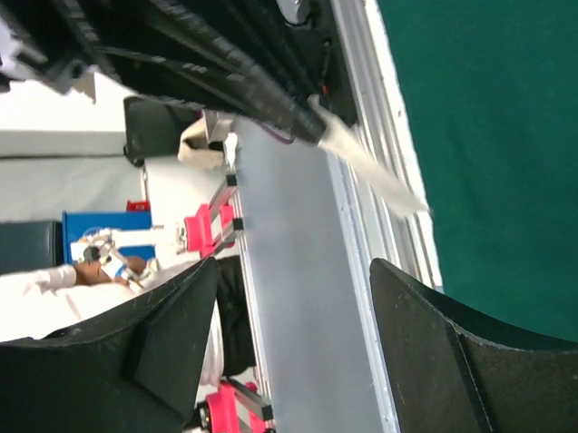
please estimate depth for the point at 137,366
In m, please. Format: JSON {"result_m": 0.075}
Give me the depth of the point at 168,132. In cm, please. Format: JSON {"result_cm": 227.1}
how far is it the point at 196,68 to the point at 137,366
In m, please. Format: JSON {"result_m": 0.092}
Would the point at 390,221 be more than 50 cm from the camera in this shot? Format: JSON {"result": false}
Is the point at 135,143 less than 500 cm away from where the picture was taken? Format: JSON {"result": true}
